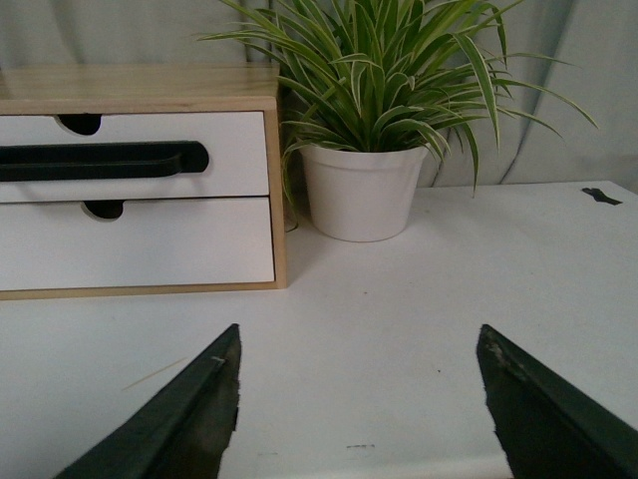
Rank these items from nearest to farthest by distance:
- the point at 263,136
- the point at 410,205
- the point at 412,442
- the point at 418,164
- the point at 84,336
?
1. the point at 412,442
2. the point at 263,136
3. the point at 84,336
4. the point at 418,164
5. the point at 410,205

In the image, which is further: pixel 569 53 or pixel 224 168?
pixel 569 53

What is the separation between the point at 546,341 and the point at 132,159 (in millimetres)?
420

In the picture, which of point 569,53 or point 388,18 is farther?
point 569,53

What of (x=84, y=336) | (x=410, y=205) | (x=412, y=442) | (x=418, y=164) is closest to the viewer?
(x=412, y=442)

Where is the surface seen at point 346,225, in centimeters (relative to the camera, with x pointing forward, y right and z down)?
(53.1, 3.6, -2.6)

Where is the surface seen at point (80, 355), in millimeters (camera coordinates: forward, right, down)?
(371, -226, 105)

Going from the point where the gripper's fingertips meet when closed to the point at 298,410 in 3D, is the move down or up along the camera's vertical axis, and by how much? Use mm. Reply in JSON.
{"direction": "down", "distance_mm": 111}

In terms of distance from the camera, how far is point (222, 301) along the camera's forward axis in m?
0.436

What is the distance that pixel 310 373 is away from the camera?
13.77 inches

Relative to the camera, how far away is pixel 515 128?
25.46 inches

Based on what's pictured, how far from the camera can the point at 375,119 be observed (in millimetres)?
480

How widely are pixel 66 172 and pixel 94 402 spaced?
195mm

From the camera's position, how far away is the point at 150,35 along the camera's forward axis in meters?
0.532

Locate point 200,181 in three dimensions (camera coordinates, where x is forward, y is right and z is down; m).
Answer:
(0.372, -0.111, -0.059)

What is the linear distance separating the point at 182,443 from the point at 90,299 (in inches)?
17.43

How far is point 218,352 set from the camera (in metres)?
0.085

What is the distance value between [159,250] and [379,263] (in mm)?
259

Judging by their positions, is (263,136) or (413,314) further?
(413,314)

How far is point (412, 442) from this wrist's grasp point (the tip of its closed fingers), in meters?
0.236

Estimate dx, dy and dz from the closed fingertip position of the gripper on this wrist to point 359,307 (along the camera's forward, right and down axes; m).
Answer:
(0.326, 0.035, 0.045)

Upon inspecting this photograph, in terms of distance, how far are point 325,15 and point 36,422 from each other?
0.518 metres

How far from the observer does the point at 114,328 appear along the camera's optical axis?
401 mm

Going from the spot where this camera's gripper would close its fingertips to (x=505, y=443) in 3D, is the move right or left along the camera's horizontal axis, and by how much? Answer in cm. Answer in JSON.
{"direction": "right", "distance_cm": 3.3}

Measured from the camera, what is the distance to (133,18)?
520 mm

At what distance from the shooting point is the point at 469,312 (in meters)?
0.419

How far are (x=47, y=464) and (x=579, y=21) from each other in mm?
786
